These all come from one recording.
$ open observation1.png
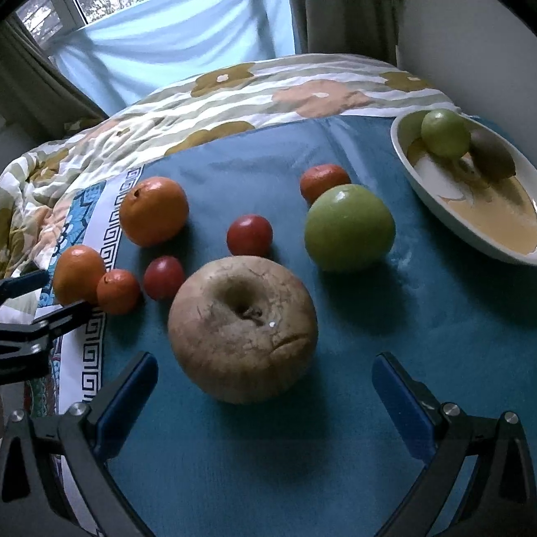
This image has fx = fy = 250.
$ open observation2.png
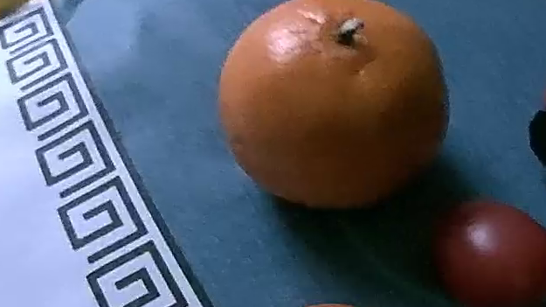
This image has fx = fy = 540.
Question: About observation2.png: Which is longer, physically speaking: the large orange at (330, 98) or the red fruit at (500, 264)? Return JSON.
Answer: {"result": "large orange"}

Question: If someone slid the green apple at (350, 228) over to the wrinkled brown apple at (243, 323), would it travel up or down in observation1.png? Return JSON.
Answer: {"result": "down"}

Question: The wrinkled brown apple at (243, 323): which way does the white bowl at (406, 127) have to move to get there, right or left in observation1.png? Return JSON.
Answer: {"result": "left"}

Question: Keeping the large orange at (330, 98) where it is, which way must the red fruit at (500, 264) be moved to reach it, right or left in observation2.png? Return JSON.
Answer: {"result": "left"}

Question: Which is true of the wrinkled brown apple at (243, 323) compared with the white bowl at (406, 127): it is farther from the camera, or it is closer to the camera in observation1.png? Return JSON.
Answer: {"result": "closer"}

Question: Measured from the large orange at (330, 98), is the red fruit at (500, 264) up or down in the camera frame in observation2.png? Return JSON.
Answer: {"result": "down"}

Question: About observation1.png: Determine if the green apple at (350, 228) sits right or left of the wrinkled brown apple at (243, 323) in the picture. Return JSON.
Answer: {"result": "right"}

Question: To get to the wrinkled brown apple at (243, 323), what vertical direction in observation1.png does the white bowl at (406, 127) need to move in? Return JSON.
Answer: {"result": "down"}

